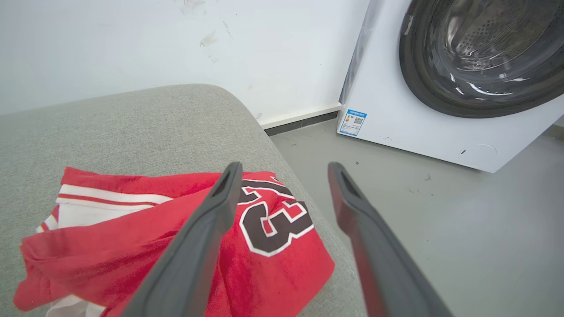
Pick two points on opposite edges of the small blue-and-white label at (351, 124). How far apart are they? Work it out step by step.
Actual span ≈ 10.6 cm
Edge pixels: (347, 135), (357, 111)
Apparent span = sqrt((357 - 347)^2 + (135 - 111)^2) = 26 px
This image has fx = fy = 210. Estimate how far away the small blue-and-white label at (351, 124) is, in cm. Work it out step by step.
Distance from the camera = focal length * actual span / apparent span = 210 * 10.6 / 26 = 85.6 cm
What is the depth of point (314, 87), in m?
0.83
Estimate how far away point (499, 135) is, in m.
0.76
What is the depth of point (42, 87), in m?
0.43
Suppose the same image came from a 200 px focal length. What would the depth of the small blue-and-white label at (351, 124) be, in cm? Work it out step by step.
Distance from the camera = focal length * actual span / apparent span = 200 * 10.6 / 26 = 81.5 cm
